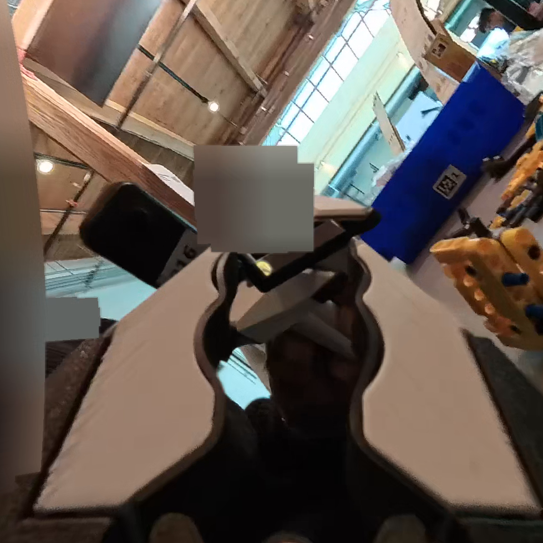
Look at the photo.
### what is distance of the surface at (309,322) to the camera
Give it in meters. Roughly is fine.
0.18 meters

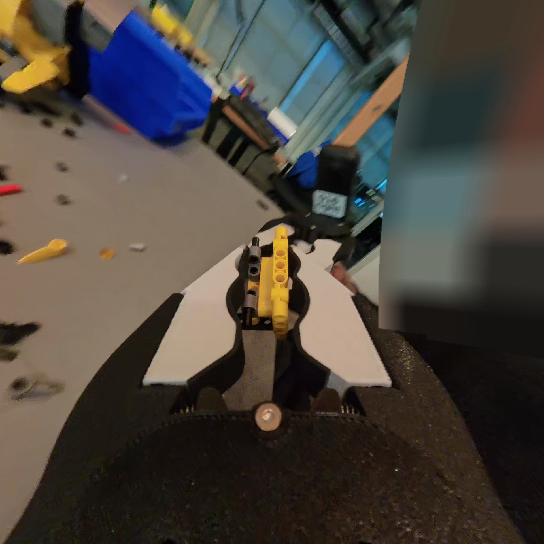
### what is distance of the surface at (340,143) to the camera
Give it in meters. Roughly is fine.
2.47 meters

